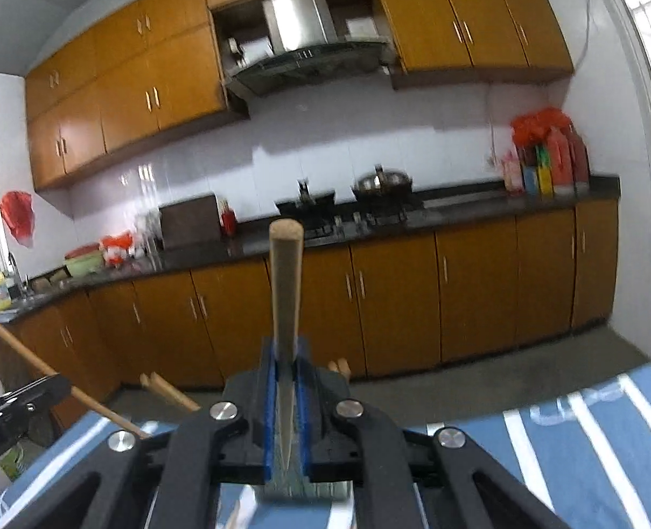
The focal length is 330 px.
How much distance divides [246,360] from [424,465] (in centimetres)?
164.8

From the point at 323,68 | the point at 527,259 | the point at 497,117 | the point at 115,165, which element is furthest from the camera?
the point at 115,165

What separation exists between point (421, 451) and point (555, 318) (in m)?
1.846

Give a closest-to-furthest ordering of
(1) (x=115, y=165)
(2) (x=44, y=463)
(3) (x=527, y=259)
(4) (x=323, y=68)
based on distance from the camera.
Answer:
1. (2) (x=44, y=463)
2. (3) (x=527, y=259)
3. (4) (x=323, y=68)
4. (1) (x=115, y=165)

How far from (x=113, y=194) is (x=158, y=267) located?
0.963 m

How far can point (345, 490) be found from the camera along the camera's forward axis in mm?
347

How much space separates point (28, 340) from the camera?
3.552ft

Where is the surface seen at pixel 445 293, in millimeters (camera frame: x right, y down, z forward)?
(552, 132, 1446)

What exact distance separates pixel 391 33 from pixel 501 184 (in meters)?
1.092

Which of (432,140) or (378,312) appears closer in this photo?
(378,312)

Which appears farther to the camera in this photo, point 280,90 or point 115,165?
point 115,165

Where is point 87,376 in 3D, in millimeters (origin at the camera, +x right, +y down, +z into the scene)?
(-1335, 649, 1449)

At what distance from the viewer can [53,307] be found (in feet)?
4.244

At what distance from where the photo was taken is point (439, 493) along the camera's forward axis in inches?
2.24

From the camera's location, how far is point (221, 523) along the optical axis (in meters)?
0.324

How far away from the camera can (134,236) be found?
202.2 cm

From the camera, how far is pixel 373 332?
4.976ft

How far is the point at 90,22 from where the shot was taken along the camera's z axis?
132.8 cm

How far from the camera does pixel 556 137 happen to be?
138.9 cm

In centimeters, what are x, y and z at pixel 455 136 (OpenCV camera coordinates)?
(80.1, -75.8, 178.2)

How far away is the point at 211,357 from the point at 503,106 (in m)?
2.277

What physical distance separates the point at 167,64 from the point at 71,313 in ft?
4.892

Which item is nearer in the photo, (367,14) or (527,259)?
(527,259)
